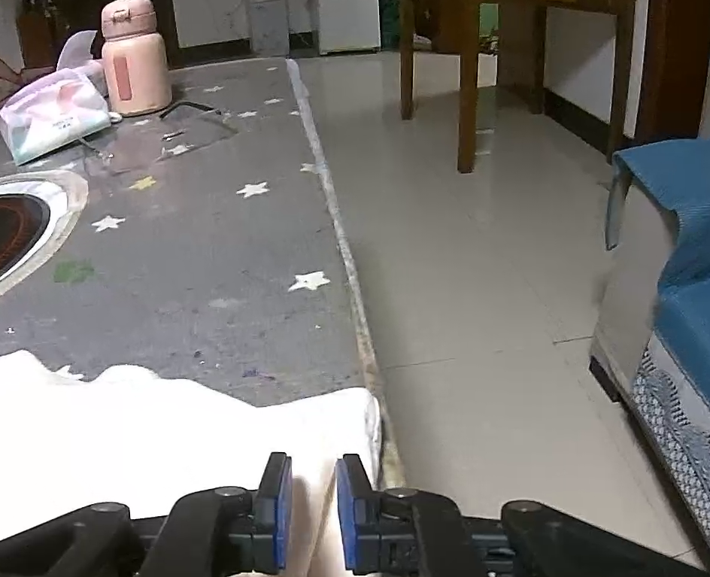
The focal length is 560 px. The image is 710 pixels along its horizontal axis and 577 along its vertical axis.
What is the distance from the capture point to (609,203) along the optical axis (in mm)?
996

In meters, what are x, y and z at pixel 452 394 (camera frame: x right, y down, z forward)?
(0.205, 0.218, 1.141)

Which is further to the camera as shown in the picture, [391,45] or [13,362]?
[391,45]

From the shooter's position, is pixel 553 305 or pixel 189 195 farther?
pixel 553 305

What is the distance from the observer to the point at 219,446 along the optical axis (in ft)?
0.578

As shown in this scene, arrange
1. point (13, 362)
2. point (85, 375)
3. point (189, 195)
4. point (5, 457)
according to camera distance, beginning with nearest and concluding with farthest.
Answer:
1. point (5, 457)
2. point (13, 362)
3. point (85, 375)
4. point (189, 195)

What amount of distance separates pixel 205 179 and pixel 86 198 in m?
0.103

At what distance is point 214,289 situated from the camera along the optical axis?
0.302 meters

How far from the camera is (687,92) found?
185.0 cm

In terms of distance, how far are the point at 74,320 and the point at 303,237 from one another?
5.79 inches

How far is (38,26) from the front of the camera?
3.354 metres

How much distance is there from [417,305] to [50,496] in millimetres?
1275

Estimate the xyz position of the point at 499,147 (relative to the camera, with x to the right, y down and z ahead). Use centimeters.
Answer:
(63.3, -61.5, 233.0)

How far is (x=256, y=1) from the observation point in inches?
157.56

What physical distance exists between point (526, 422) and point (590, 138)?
1.770 meters

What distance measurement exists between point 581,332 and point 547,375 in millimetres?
200

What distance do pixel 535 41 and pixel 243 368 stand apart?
2.834m

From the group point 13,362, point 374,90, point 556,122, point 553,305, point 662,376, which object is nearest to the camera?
point 13,362

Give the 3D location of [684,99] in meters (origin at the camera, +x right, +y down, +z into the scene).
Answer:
(1.324, -0.771, 1.866)

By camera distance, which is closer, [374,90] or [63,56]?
[63,56]

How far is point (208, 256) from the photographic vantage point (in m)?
0.332

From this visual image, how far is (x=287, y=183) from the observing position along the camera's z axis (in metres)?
0.419

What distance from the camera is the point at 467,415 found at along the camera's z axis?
42.95 inches
